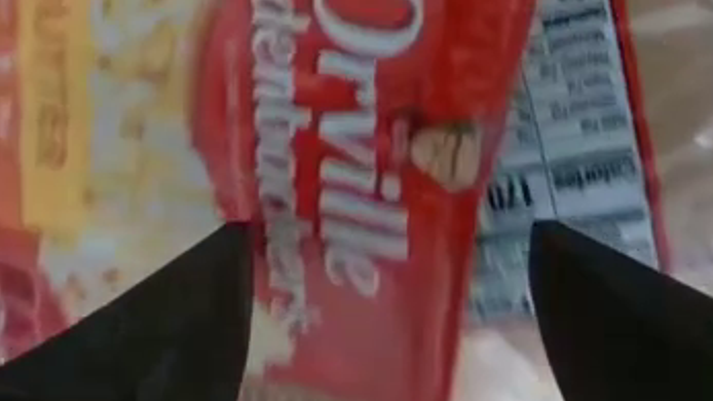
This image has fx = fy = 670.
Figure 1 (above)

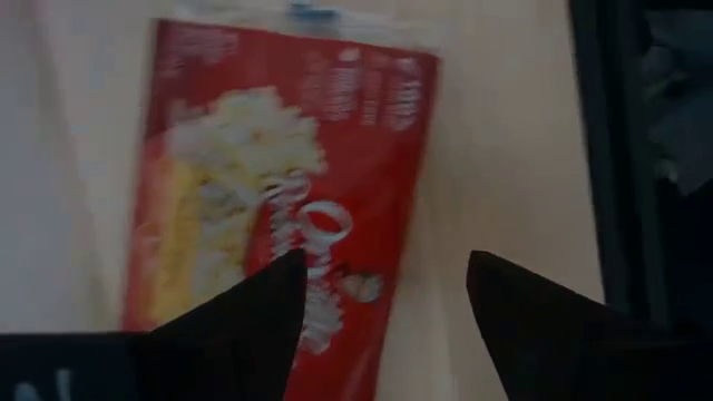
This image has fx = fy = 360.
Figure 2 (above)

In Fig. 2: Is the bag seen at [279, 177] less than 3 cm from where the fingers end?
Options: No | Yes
No
